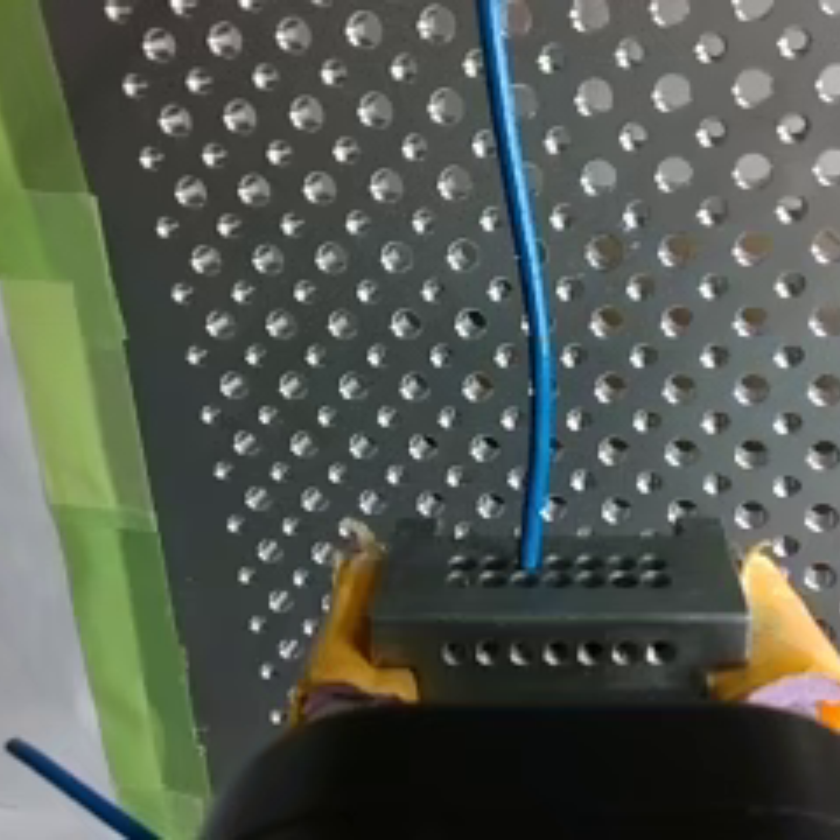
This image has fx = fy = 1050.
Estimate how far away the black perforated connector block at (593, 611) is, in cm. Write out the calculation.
True size: about 4.1 cm
Edge pixels: (372, 614), (743, 610)
Apparent size = sqrt((743 - 372)^2 + (614 - 610)^2) = 371 px
Distance = focal length * true size / apparent size = 1050 * 4.1 / 371 = 11.6 cm
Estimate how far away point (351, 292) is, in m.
0.310
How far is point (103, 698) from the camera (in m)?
0.405
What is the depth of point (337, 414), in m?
0.332
